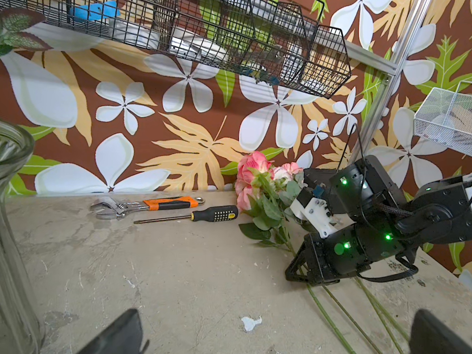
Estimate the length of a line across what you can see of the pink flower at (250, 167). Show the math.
True size ~ 7.4 cm
Endpoints: (237, 177), (265, 156)
Apparent size = sqrt((265 - 237)**2 + (177 - 156)**2) = 35 px
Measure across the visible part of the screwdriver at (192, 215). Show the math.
True size ~ 18.9 cm
Endpoints: (133, 222), (238, 211)
Apparent size = sqrt((238 - 133)**2 + (222 - 211)**2) = 106 px
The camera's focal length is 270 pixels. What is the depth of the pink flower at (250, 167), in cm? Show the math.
Distance = focal length * true size / apparent size = 270 * 7.4 / 35 = 57.1 cm
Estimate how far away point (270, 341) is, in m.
0.359
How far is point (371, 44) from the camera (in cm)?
76.2
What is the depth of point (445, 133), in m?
0.641
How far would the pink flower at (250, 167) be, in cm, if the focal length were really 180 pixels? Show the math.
Distance = focal length * true size / apparent size = 180 * 7.4 / 35 = 38.1 cm
